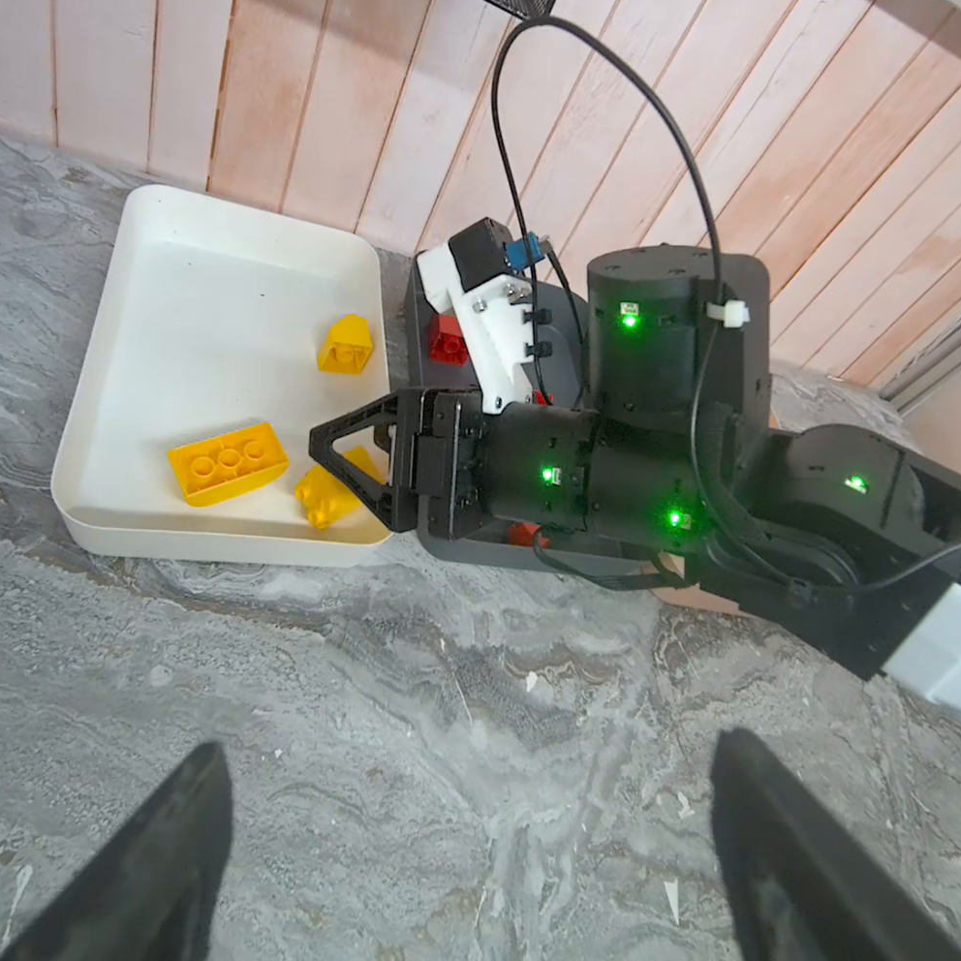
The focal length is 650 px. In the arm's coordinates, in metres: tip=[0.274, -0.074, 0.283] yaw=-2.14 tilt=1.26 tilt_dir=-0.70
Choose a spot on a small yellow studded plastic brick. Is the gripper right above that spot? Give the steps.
Small yellow studded plastic brick: pixel (326, 511)
Where the gripper would land: below the image
Gap right in the image ≈ 0.010 m
Gap up in the image ≈ 0.208 m
Image right, in the arm's axes = (cos(yaw), sin(yaw)) = (cos(-2.14), sin(-2.14)) = (-0.539, -0.842)
Image up, in the arm's axes = (-sin(yaw), cos(yaw)) = (0.842, -0.539)
Move = gap right * image right + gap up * image up = 0.010 * (-0.539, -0.842) + 0.208 * (0.842, -0.539) = (0.170, -0.121) m
New position = tip + move = (0.274, -0.074) + (0.170, -0.121) = (0.444, -0.195) m
Distance to move = sqrt(0.170^2 + (-0.121)^2) = 0.209 m
Lined up (within 0.02 m)? 0.209 >= 0.02, so no
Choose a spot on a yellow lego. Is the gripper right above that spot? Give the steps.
Yellow lego: pixel (223, 467)
Where the gripper would land: below the image
Gap right in the image ≈ -0.056 m
Gap up in the image ≈ 0.217 m
Image right, in the arm's axes = (cos(yaw), sin(yaw)) = (cos(-2.14), sin(-2.14)) = (-0.539, -0.842)
Image up, in the arm's axes = (-sin(yaw), cos(yaw)) = (0.842, -0.539)
Move = gap right * image right + gap up * image up = -0.056 * (-0.539, -0.842) + 0.217 * (0.842, -0.539) = (0.213, -0.070) m
New position = tip + move = (0.274, -0.074) + (0.213, -0.070) = (0.487, -0.144) m
Distance to move = sqrt(0.213^2 + (-0.070)^2) = 0.224 m
Lined up (within 0.02 m)? 0.224 >= 0.02, so no
